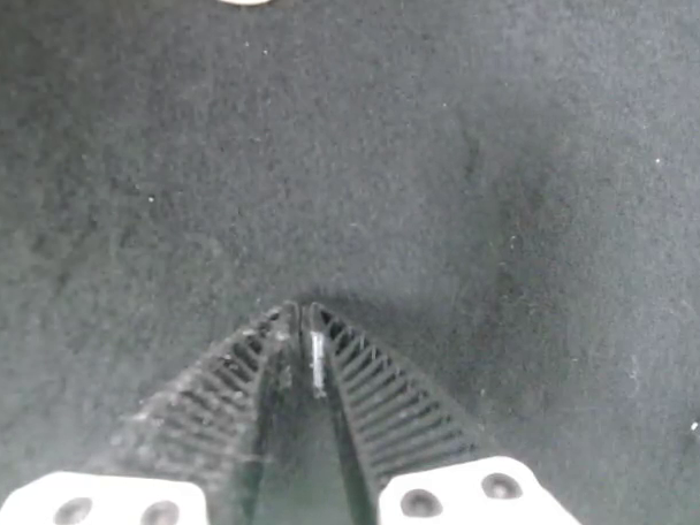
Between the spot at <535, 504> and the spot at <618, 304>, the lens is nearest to the spot at <535, 504>.
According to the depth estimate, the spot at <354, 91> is 0.138 meters from the camera.
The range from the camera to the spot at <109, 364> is 0.123 meters.
